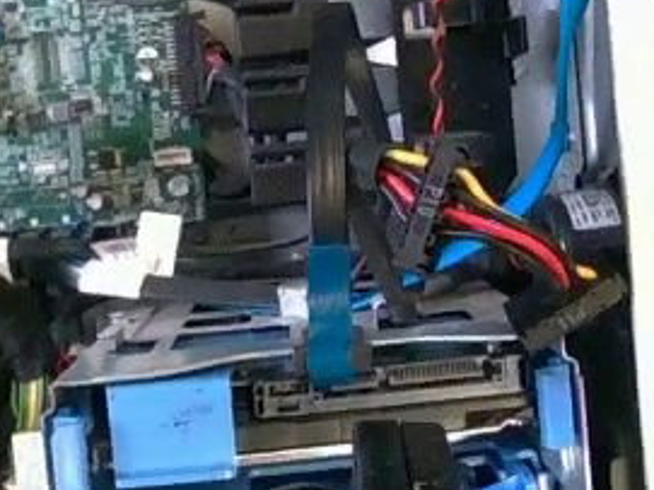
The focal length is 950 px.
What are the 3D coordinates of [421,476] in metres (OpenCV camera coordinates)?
(0.013, 0.031, 0.131)

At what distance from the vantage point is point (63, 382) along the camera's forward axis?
205 millimetres

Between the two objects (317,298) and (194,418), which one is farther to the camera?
(194,418)

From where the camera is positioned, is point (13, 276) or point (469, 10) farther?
point (13, 276)

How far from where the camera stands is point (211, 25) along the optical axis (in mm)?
336

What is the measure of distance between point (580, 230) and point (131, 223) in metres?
0.151

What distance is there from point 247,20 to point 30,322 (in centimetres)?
10.6

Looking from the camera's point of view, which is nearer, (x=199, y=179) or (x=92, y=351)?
(x=92, y=351)

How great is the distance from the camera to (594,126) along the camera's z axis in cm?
21.6

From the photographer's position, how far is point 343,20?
19.8 centimetres

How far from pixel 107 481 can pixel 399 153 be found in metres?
0.100

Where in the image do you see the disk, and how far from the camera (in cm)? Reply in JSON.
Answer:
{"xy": [187, 435], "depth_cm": 20.6}

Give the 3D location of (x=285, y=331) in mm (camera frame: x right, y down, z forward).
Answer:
(-11, 22, 247)

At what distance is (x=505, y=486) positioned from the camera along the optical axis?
23.0cm

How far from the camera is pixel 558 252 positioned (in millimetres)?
171

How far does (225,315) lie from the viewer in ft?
0.896

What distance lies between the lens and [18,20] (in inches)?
13.06

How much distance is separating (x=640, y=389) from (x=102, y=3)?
0.230 m
